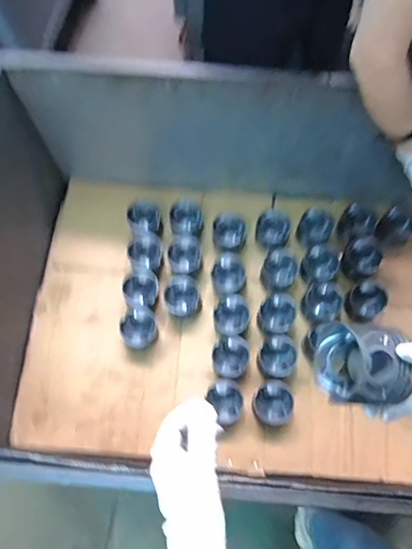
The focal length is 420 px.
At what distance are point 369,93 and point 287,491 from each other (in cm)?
63.8

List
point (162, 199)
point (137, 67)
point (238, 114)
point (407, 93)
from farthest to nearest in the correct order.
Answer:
1. point (162, 199)
2. point (238, 114)
3. point (137, 67)
4. point (407, 93)

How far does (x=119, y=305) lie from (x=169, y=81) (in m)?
0.530

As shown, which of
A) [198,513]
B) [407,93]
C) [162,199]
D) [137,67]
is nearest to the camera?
[198,513]

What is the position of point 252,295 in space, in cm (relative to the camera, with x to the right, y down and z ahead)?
(11.7, 5.4, 105.0)

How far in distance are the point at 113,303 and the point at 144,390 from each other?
0.237 metres

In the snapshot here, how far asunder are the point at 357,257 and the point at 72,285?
73.2 centimetres

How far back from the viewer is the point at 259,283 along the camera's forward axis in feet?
3.491

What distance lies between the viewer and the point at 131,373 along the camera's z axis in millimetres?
1007

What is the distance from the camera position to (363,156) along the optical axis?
103.5 centimetres

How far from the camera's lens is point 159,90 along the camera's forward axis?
87.3 cm

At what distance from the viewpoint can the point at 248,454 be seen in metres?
0.916

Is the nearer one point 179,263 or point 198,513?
point 198,513

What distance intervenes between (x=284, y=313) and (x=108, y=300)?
1.472 feet

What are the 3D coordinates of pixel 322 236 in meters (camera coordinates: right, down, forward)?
(0.289, -0.092, 1.039)

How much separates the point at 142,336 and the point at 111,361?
0.111 m

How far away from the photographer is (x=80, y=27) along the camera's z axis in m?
1.797

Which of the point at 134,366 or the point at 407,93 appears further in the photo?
the point at 134,366

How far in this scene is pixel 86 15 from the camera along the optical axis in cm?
179.5

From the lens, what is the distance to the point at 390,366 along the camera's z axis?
41.7 centimetres

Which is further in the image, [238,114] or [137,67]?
[238,114]

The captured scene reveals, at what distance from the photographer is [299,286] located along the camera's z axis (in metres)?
1.032

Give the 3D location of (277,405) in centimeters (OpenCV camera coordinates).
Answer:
(16.0, 29.3, 90.7)
